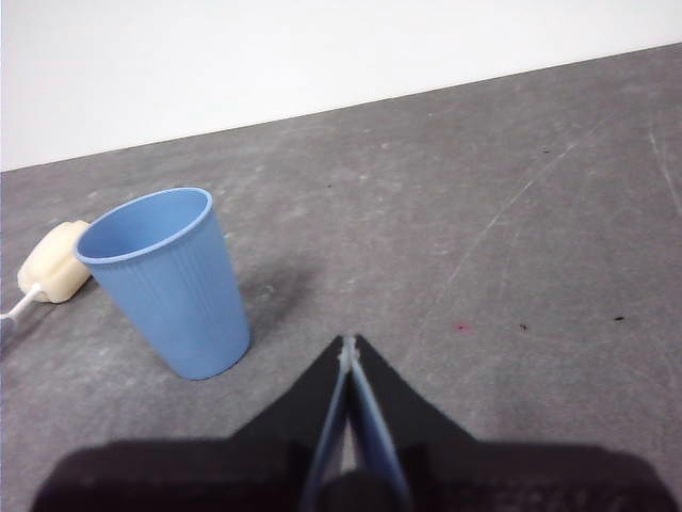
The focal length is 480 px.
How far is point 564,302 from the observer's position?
0.973 ft

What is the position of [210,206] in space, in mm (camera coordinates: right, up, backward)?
(-82, 28, -283)

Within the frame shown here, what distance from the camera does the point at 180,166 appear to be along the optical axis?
68.9 cm

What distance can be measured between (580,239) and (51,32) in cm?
80.9

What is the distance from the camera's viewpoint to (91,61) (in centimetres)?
76.0

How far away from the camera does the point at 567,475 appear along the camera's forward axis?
54 mm

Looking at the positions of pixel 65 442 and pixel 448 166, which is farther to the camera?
pixel 448 166

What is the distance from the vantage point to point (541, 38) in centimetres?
66.4

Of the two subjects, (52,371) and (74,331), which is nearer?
(52,371)

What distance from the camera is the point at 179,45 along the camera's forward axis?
0.729m

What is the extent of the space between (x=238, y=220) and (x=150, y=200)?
18.9 cm

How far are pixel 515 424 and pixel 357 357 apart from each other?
0.158 m

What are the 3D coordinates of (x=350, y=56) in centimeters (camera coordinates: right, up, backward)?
(0.1, 29.2, -70.9)

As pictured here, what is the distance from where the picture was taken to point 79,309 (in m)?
0.422

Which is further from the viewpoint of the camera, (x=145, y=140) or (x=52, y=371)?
(x=145, y=140)

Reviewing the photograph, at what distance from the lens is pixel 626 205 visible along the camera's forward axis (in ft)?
1.195

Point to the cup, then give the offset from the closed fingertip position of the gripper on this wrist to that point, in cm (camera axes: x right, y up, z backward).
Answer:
(168, 280), offset (-9.9, 1.2, -13.0)

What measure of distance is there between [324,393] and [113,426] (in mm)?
259
